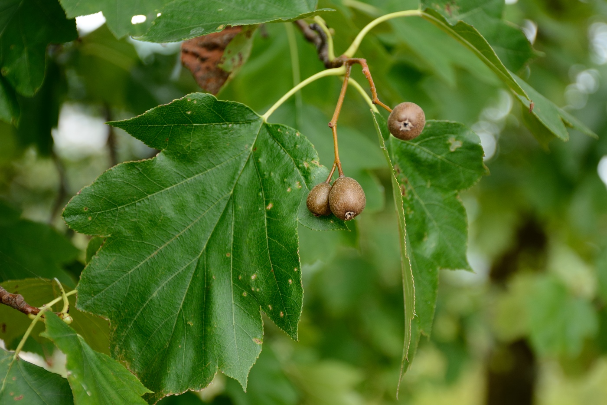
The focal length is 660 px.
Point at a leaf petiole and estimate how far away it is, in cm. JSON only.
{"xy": [302, 86], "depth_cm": 22.8}
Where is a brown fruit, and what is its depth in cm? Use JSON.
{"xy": [347, 198], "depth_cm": 19.7}
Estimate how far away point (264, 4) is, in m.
0.225
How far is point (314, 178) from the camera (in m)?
0.213
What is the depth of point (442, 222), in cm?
24.0
